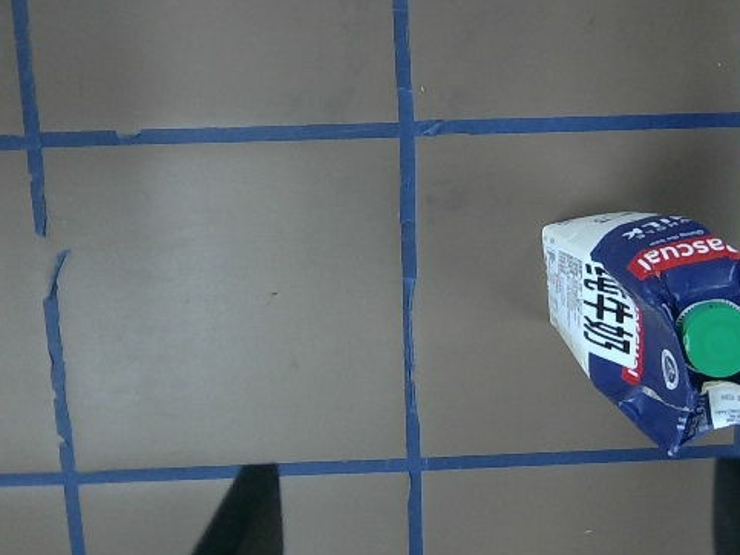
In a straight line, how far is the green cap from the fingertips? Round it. around 18 cm
